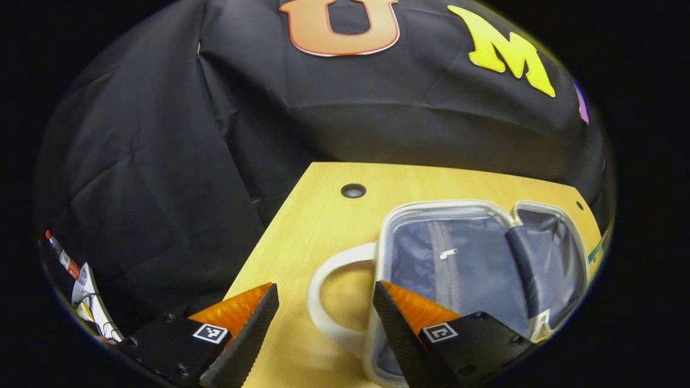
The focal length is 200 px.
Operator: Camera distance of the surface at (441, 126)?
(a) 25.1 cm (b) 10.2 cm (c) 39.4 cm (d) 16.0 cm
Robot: (c) 39.4 cm
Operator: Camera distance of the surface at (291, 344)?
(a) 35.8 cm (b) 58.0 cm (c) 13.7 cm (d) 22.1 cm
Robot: (c) 13.7 cm
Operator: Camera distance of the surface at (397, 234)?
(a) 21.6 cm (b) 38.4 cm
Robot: (a) 21.6 cm
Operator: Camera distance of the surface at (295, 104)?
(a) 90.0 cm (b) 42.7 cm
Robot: (b) 42.7 cm
